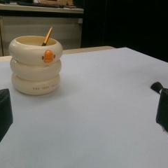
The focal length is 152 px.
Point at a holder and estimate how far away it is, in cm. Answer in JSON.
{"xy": [35, 64], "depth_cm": 26.9}
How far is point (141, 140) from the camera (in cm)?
22.9
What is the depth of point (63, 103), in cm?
29.3
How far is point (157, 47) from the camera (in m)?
1.044
